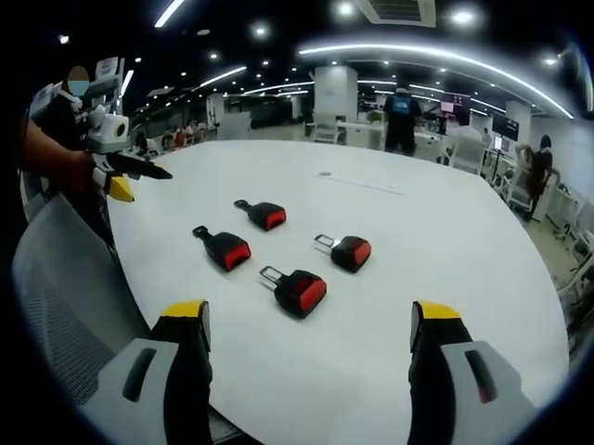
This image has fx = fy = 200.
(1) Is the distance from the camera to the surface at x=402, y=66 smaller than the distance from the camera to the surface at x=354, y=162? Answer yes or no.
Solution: no
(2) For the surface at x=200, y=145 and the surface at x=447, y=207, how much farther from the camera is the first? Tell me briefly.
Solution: 1048 millimeters, approximately.
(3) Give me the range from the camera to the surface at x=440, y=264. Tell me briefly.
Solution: Close to 268 millimeters.
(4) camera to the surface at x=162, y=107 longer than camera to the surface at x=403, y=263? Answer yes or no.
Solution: yes
